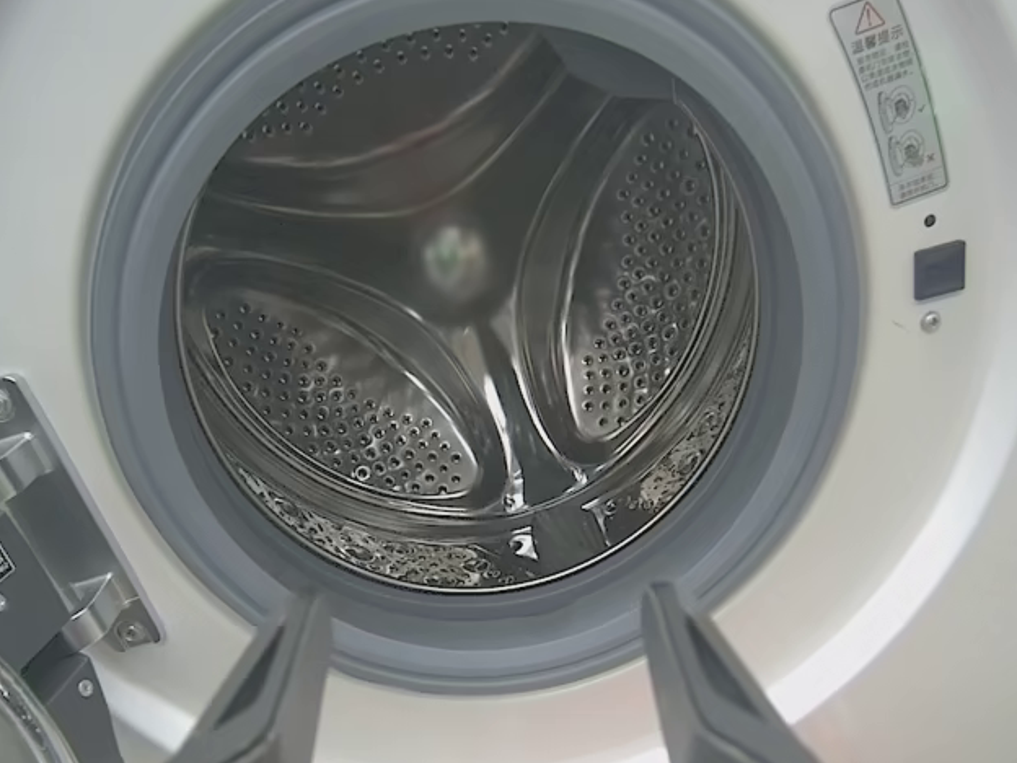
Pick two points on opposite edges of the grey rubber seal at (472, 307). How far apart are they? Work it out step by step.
Physical size: about 29.2 cm
Endpoints: (90, 307), (859, 307)
Size in the image = 859 - 90 = 769 px
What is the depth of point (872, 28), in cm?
27.2
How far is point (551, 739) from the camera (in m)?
0.403
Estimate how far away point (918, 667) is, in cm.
37.5
